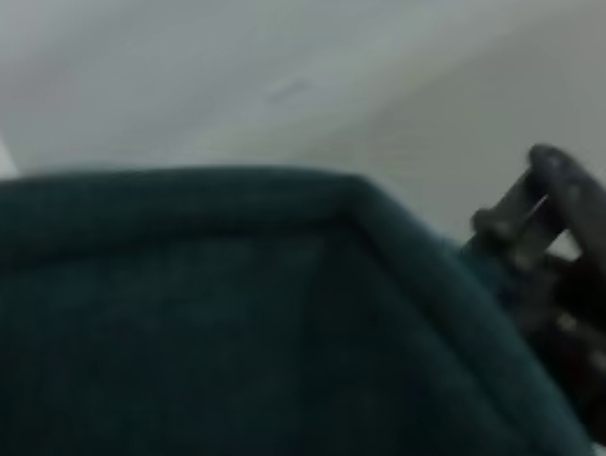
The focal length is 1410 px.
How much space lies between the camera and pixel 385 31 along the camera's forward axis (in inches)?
50.21

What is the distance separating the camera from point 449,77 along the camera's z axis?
1.594 meters

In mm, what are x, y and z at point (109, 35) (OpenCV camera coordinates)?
(-128, -127, 934)

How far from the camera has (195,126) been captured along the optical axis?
4.136 feet

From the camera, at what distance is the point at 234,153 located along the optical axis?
56.75 inches

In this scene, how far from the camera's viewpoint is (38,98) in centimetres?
98.7

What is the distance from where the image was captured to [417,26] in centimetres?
131.6

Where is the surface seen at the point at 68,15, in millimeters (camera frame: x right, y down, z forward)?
(-144, -131, 870)

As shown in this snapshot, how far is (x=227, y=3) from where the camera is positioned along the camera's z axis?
0.986 metres

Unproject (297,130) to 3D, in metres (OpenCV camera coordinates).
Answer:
(-0.006, -0.102, 1.492)

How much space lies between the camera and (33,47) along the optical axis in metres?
0.891

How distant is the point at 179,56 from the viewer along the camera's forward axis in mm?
1048
